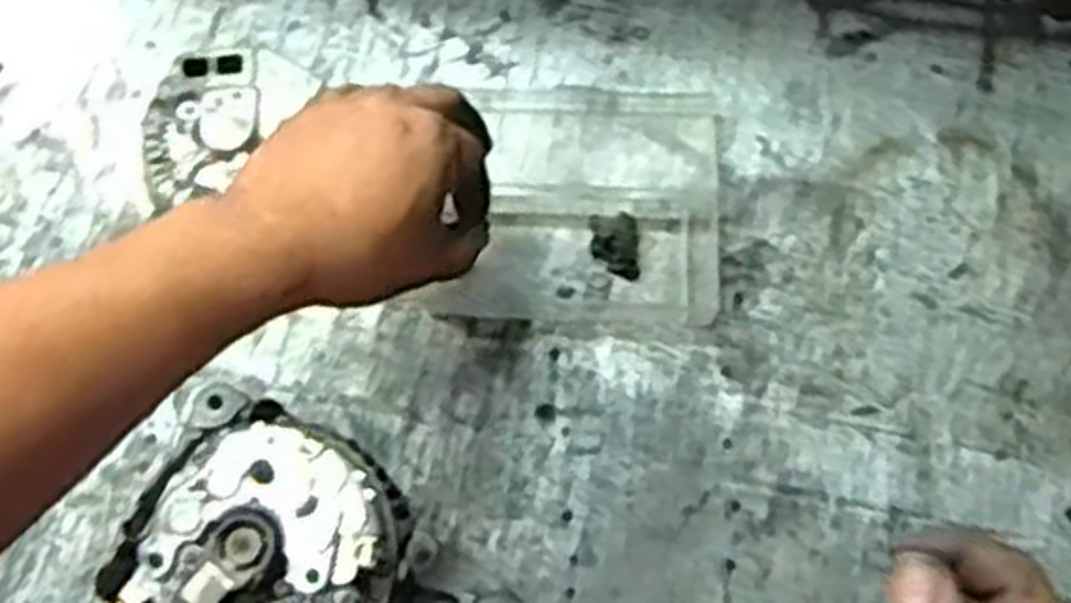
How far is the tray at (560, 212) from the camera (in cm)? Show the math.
Edges: (416, 299), (719, 299)
Actual size ≈ 17.1 cm
Size in the image = 719 − 416 = 303 px
Focal length ≈ 1260 px
Depth = focal length × actual size / size in the image = 1260 × 17.1 / 303 = 71.1 cm
